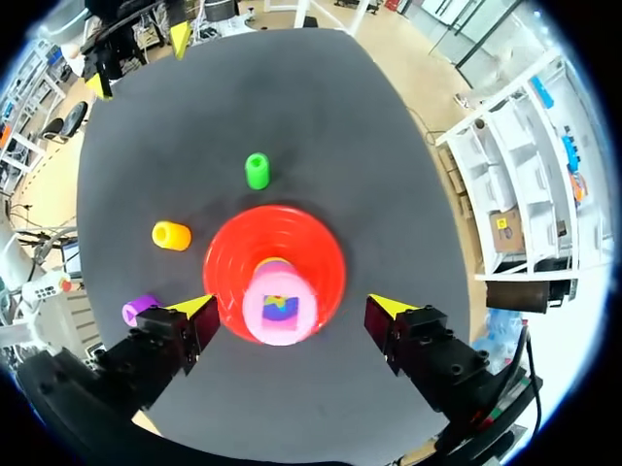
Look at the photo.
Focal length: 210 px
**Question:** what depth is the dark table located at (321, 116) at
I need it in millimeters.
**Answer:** 290mm

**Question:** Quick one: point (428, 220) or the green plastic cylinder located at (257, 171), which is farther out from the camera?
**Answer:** point (428, 220)

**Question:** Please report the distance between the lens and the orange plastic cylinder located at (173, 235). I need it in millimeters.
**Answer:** 196mm

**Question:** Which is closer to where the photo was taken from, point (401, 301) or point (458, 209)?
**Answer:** point (401, 301)

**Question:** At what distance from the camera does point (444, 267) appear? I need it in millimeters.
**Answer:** 281mm

